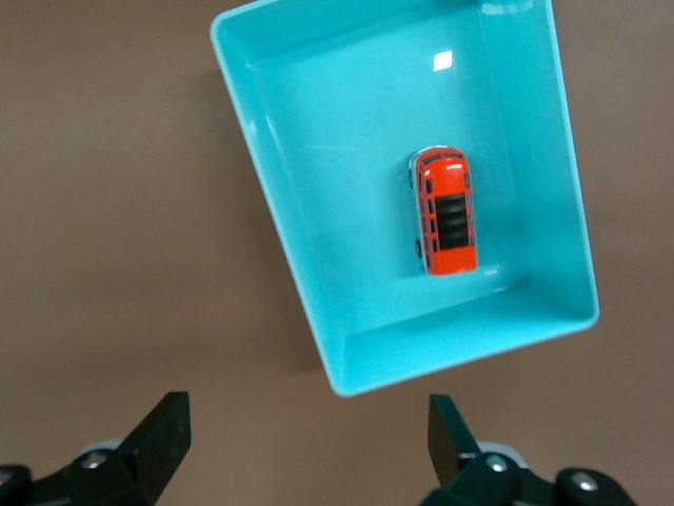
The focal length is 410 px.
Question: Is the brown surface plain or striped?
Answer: Plain

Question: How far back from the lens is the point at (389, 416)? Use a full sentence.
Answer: From the viewpoint of this photo, the point at (389, 416) is 48.1 centimeters away.

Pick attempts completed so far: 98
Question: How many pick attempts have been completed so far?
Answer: 98 pick attempts

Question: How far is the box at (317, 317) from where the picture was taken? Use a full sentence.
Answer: The box at (317, 317) lies at roughly 36.7 centimeters from the camera.

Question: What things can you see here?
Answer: A red toy vehicle, a turquoise tray, a brown surface and two black gripper fingers.

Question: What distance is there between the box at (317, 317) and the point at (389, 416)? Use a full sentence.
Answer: The actual distance between the box at (317, 317) and the point at (389, 416) is close to 19.3 centimeters.

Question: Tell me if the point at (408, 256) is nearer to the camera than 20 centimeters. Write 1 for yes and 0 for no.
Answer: 0

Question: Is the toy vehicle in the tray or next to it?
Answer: In

